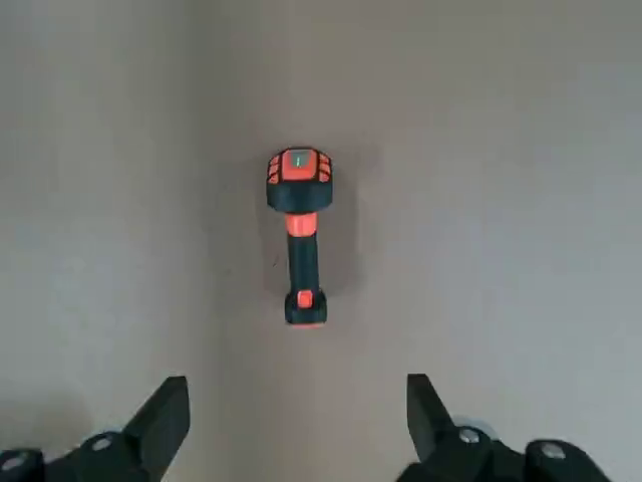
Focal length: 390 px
What lateral and vertical jog brings the TCP onto the line toward the barcode scanner at (x=299, y=238)? Give it in cm. Count right and up as positive.
[-1.6, 3.0]
How far does the TCP still need to travel forward to reach the level of the barcode scanner at (x=299, y=238)? Give it in cm.
25.1
